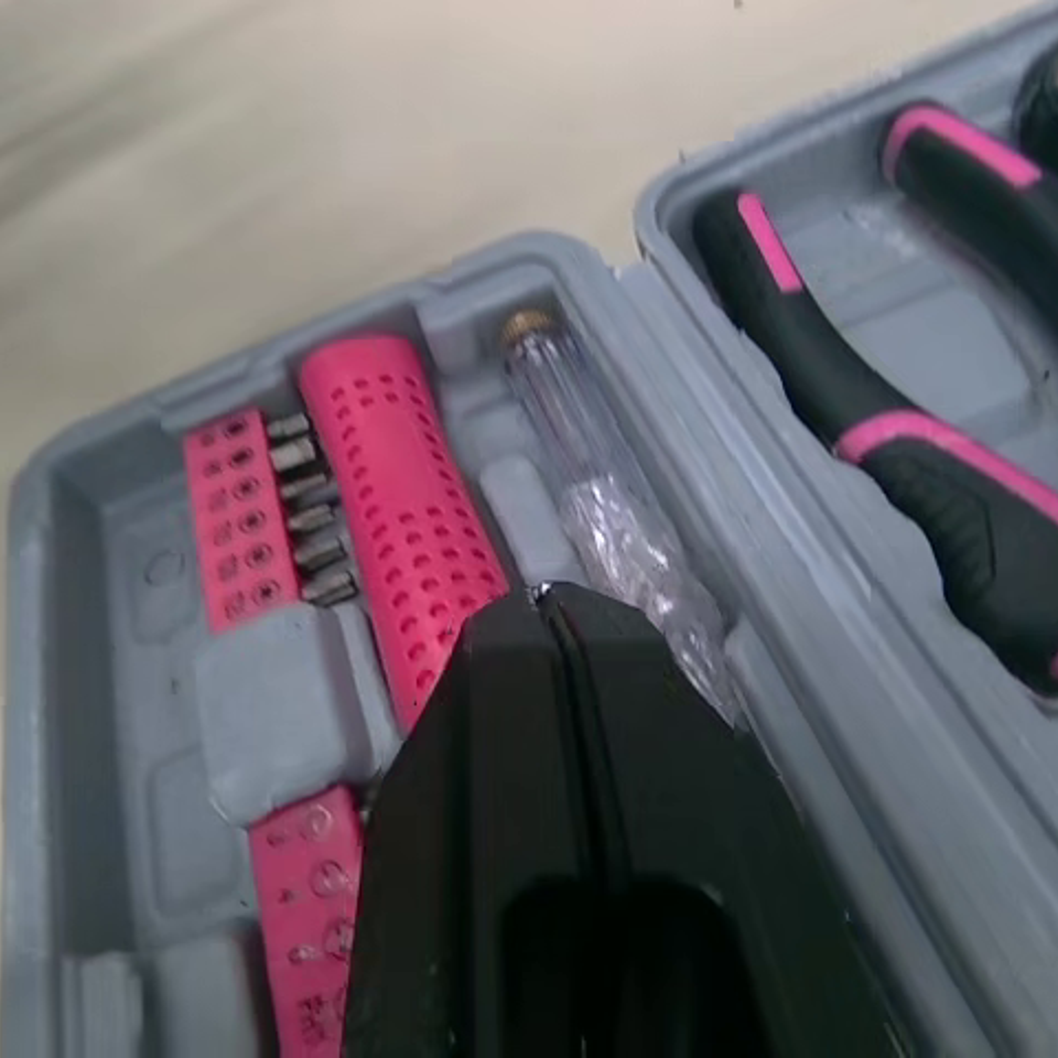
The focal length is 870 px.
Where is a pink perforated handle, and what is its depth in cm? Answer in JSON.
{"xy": [424, 552], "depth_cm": 13.4}
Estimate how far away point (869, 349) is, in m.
0.14
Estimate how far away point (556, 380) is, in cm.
15.4
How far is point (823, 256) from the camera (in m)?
0.16
